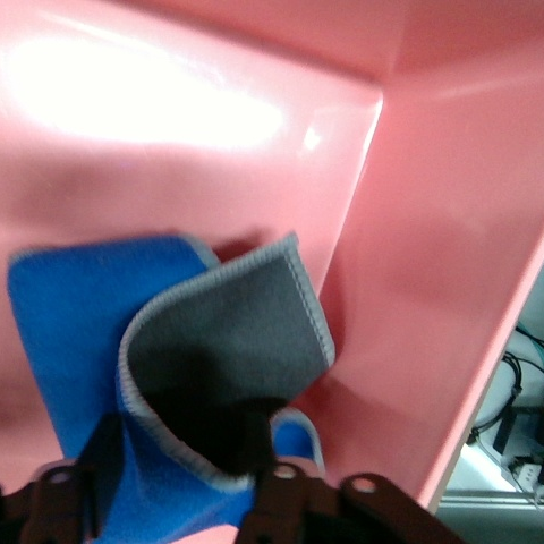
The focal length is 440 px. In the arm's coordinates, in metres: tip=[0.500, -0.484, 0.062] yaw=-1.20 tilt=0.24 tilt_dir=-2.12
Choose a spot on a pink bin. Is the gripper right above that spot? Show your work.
Pink bin: at (398, 133)
Spot straight below the gripper: (184, 433)
Offset right in the image ≈ 0.100 m
Offset up in the image ≈ 0.107 m
Image right, in the arm's axes = (cos(yaw), sin(yaw)) = (cos(-1.20), sin(-1.20)) = (0.362, -0.932)
Image up, in the arm's axes = (-sin(yaw), cos(yaw)) = (0.932, 0.362)
Move = offset right · image right + offset up · image up = 0.100 · (0.362, -0.932) + 0.107 · (0.932, 0.362) = (0.136, -0.054) m
New position = tip + move = (0.500, -0.484) + (0.136, -0.054) = (0.636, -0.538) m
Distance to move = √(0.136² + (-0.054)²) = 0.146 m
Lined up (within 0.02 m)? 0.146 ≥ 0.02, so no
